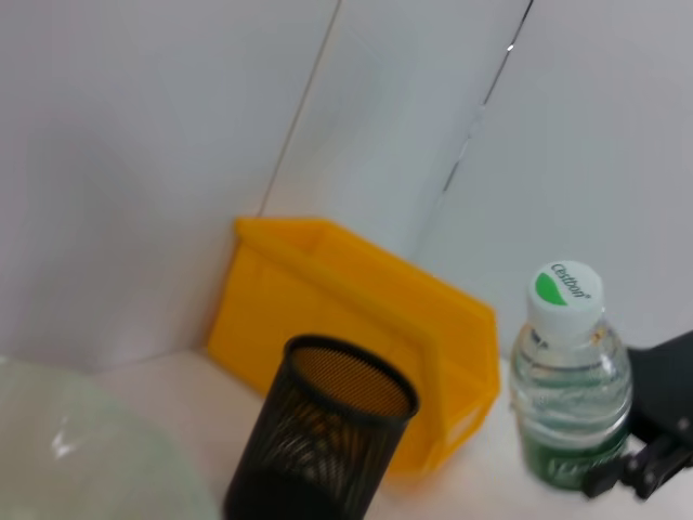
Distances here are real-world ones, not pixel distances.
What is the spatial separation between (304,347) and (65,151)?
6.70 inches

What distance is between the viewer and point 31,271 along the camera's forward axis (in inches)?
14.74

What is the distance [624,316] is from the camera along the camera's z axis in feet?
2.617

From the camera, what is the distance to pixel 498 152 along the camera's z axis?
849 millimetres

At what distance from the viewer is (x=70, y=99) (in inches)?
13.51

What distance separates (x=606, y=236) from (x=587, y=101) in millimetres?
164

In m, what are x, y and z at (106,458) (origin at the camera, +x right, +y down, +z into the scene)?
(-0.115, 0.097, 0.329)

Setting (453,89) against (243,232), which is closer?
(243,232)

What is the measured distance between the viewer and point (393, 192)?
75.1cm

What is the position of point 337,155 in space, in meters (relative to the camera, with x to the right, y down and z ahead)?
(-0.001, -0.098, 0.599)

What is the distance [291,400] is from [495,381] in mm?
261

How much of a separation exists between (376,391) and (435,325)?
7.18 inches

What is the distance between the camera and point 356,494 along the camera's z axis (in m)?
0.357

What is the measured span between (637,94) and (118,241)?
625 mm

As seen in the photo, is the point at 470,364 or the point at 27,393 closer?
the point at 27,393

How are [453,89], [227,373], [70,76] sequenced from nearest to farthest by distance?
1. [70,76]
2. [227,373]
3. [453,89]

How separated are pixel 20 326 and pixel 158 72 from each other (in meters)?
0.168

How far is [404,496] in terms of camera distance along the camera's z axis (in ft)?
1.537

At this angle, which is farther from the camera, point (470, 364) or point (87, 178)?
point (470, 364)

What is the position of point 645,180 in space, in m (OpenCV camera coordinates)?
(0.357, -0.096, 0.774)

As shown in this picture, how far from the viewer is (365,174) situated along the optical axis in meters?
0.667

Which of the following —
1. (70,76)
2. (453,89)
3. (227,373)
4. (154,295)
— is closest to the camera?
(70,76)

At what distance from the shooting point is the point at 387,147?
678mm
